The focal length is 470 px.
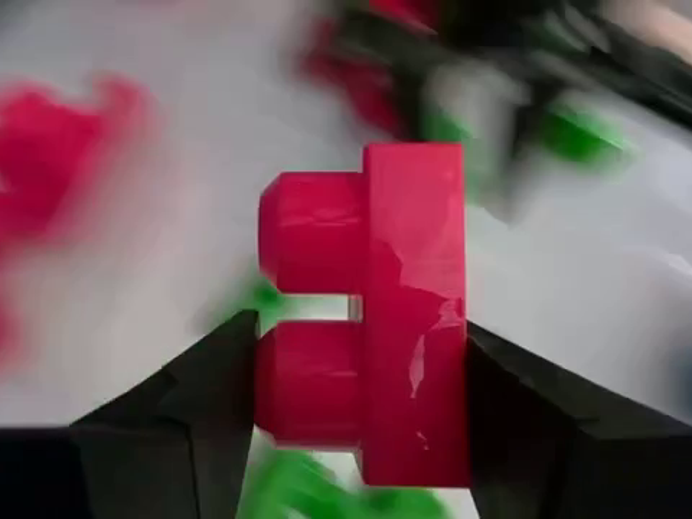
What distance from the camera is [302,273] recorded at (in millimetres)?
95

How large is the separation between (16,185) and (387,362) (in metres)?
0.27

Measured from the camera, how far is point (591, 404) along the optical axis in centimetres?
6.7

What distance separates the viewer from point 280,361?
0.290 ft

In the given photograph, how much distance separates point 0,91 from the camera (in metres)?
0.30

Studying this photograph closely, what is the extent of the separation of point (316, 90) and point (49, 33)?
0.21 m

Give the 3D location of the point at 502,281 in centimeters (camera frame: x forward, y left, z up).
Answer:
(35.8, -11.4, -1.7)

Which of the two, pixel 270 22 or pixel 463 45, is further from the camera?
pixel 270 22

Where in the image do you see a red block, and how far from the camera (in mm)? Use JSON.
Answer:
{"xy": [381, 312], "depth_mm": 89}

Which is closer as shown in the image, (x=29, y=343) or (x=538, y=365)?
(x=538, y=365)

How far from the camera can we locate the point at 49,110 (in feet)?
0.86

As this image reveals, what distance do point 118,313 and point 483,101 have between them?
354 millimetres

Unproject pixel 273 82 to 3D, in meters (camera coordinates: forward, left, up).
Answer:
(0.371, 0.059, 0.142)

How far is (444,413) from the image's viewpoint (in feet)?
0.29

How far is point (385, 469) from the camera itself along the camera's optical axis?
84mm

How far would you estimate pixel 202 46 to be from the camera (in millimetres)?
365

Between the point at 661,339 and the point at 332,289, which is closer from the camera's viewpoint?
the point at 332,289

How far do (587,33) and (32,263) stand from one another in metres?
0.33
